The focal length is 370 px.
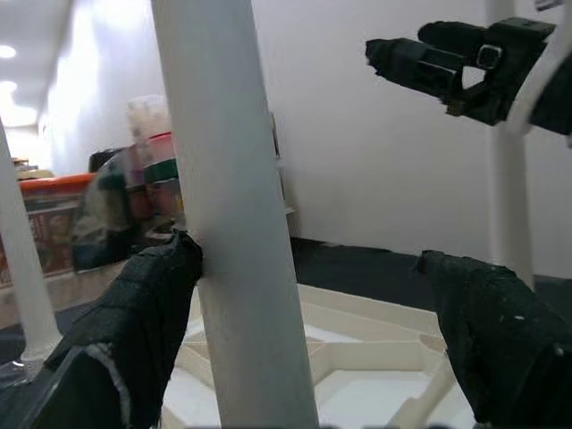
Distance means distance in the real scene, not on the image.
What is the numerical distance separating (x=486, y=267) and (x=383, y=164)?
0.793m

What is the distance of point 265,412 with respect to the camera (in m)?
0.095

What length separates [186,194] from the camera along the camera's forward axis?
0.333 feet

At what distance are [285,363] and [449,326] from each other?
0.043 metres

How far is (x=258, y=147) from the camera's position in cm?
10.0

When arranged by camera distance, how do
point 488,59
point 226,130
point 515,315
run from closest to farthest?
point 515,315
point 226,130
point 488,59

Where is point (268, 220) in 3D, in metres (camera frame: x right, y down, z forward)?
(-0.006, 0.002, 0.100)

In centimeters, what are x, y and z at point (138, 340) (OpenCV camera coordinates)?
(-2.6, 2.3, 6.4)

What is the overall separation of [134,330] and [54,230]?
3.782 feet

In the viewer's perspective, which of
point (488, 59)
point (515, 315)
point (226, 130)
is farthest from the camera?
point (488, 59)

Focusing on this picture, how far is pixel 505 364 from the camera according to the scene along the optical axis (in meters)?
0.067

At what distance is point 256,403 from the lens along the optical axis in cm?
9.5

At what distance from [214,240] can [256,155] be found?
26mm

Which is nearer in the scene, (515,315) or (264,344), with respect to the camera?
(515,315)

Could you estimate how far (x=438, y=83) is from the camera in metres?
0.241

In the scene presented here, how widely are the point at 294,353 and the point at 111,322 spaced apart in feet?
0.178

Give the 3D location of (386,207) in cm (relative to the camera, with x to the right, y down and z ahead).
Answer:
(23.0, -1.3, 85.8)

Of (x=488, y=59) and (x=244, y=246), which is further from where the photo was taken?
(x=488, y=59)

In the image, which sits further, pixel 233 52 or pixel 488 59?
pixel 488 59

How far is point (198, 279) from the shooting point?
0.095 metres

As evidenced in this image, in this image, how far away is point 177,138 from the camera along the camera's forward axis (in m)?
0.100

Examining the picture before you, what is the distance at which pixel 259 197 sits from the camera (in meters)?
0.099

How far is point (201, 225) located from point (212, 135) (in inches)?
0.95
